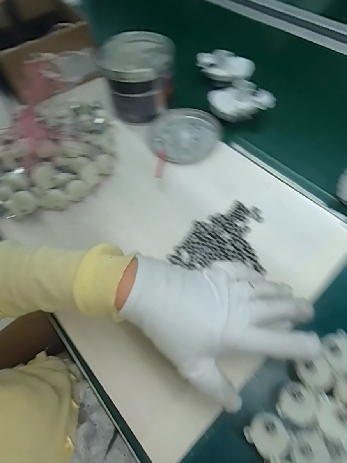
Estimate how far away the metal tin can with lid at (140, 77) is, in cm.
48.4
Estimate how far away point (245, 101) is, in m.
0.455
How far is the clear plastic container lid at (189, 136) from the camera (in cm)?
47.1
